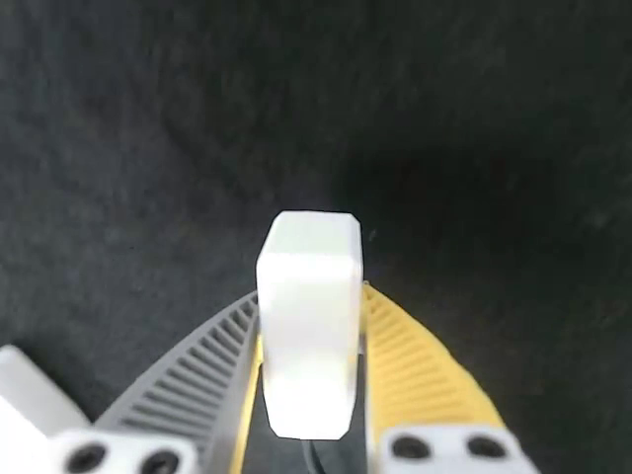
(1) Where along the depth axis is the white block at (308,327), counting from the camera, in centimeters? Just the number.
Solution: 10.2
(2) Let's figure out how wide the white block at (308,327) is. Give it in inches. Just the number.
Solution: 0.9
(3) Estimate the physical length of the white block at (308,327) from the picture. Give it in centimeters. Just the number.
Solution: 5.9
